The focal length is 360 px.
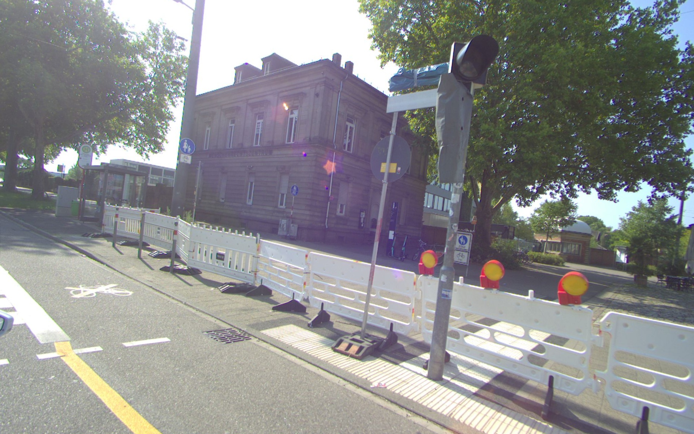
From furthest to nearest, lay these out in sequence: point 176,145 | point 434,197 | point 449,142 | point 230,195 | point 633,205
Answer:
point 434,197 → point 633,205 → point 230,195 → point 176,145 → point 449,142

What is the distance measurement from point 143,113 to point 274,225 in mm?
19059

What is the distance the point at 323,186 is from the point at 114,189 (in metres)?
10.6

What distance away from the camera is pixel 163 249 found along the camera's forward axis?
1097cm

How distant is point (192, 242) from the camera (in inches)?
321

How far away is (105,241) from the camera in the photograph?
36.4 feet

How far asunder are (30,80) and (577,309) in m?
27.4

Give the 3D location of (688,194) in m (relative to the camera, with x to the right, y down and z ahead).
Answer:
(20.08, -1.85, 21.10)

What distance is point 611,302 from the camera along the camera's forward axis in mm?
13072

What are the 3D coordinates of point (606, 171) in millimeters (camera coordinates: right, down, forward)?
(17370, -3555, 24015)

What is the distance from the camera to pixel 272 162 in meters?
22.7

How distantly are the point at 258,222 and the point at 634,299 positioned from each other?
65.1 ft

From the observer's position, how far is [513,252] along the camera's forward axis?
25.3 metres

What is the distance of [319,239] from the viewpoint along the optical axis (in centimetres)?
2075

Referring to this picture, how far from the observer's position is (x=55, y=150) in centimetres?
6050

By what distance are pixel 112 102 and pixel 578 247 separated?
4902 centimetres

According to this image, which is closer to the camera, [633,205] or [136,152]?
[136,152]

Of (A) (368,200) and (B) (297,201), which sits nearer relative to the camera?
(B) (297,201)

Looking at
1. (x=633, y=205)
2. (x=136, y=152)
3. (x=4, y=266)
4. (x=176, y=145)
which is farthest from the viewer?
(x=633, y=205)

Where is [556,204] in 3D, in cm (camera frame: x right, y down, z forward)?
(1959, -205, 3362)

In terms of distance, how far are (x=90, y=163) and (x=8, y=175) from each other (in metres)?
34.3

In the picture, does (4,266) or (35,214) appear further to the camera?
(35,214)

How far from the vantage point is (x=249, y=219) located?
78.3 feet
